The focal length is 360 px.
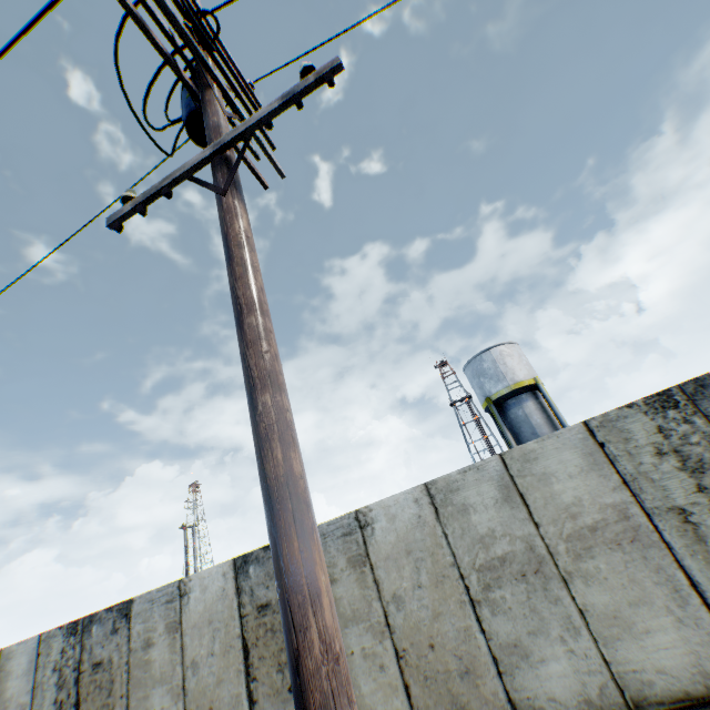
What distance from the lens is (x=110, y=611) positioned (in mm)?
6836

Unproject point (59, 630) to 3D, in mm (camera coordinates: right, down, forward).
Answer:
(-5944, 5542, 7137)

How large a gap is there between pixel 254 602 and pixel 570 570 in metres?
4.76

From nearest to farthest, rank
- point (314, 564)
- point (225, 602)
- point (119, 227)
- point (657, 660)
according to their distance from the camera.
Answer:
1. point (314, 564)
2. point (119, 227)
3. point (657, 660)
4. point (225, 602)

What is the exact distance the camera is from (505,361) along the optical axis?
23.0 metres

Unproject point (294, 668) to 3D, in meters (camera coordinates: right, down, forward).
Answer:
(-0.22, 1.12, 1.27)

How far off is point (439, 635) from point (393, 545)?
1.19 m

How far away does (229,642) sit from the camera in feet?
18.8

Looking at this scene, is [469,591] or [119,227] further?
[469,591]

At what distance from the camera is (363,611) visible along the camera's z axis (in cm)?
516

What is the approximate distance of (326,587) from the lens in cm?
141

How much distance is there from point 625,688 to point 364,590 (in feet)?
10.3

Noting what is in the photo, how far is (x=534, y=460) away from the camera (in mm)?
5043

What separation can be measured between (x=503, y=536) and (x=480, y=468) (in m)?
0.91

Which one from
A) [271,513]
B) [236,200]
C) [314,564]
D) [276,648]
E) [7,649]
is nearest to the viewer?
[314,564]

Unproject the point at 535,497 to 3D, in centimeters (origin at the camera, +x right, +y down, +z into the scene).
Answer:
(247, 196, 487)

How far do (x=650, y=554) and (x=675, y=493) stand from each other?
0.79 metres

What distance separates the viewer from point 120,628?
6613 millimetres

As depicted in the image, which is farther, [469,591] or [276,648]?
[276,648]

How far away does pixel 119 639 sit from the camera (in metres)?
6.54

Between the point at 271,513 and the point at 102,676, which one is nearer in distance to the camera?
the point at 271,513

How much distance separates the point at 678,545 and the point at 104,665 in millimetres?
9289

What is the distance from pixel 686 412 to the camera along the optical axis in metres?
4.59
